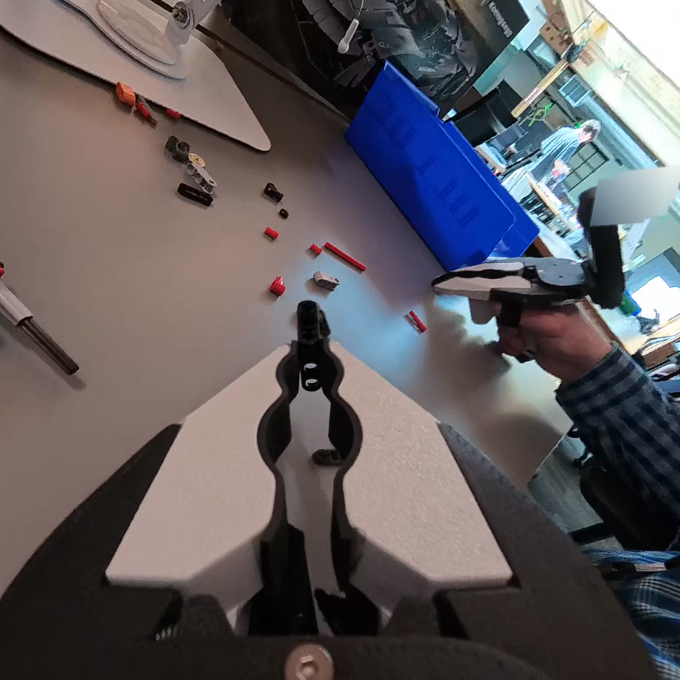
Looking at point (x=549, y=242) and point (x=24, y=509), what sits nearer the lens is point (x=24, y=509).
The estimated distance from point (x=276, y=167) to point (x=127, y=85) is 14.2 centimeters.
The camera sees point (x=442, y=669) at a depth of 4.6 centimeters.
